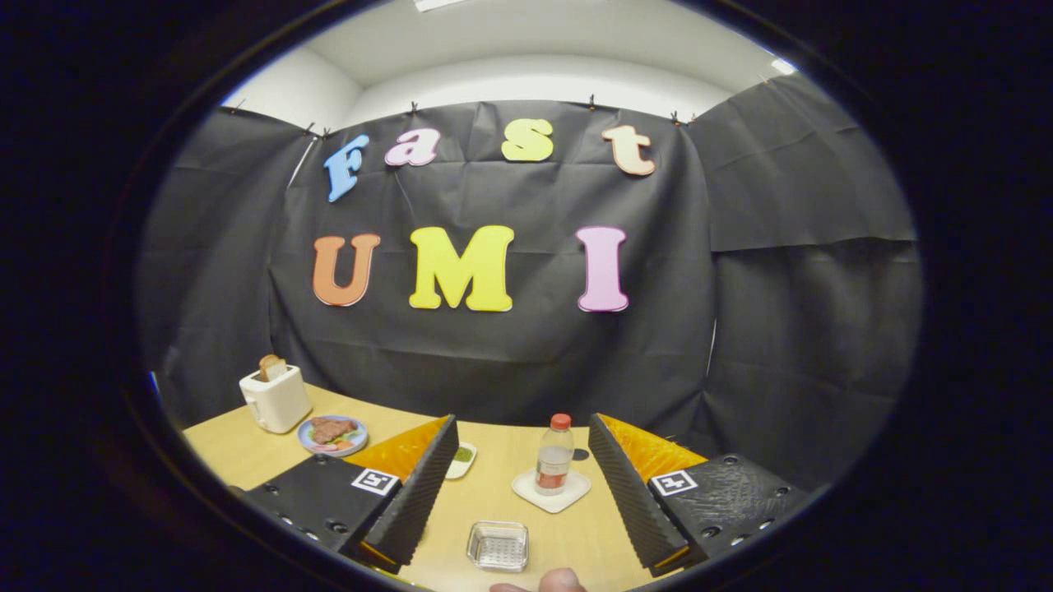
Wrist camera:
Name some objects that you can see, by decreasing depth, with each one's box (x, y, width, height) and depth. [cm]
1. colorful letter sign: [409, 225, 105, 87], 74.1 cm
2. colorful letter sign: [576, 227, 53, 85], 74.0 cm
3. black curtain: [268, 101, 445, 334], 73.2 cm
4. colorful letter sign: [501, 118, 53, 43], 71.7 cm
5. colorful letter sign: [602, 125, 53, 51], 71.5 cm
6. colorful letter sign: [313, 234, 68, 73], 71.3 cm
7. colorful letter sign: [385, 128, 56, 38], 70.8 cm
8. colorful letter sign: [324, 134, 45, 68], 69.5 cm
9. bottle with red cap: [535, 414, 39, 82], 31.8 cm

